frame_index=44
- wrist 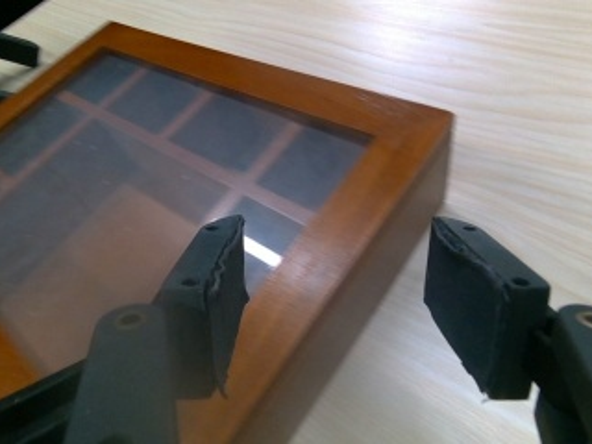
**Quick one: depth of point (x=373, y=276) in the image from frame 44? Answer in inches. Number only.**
6.5

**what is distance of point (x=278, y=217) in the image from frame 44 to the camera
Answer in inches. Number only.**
6.6

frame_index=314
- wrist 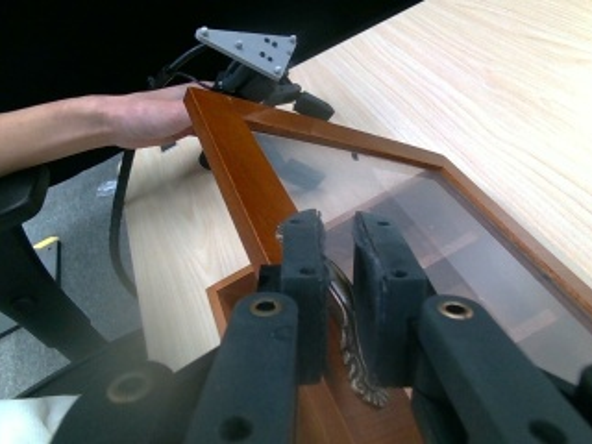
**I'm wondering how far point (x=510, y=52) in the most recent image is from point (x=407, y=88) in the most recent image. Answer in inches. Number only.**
4.5

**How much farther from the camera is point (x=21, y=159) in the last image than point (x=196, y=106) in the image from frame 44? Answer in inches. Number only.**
5.9

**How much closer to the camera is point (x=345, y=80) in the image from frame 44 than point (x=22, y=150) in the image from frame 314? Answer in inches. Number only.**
3.2

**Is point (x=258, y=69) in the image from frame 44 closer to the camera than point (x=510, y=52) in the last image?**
Yes.

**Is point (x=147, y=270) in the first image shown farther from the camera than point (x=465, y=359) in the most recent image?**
Yes.

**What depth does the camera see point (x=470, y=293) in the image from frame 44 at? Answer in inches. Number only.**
3.2

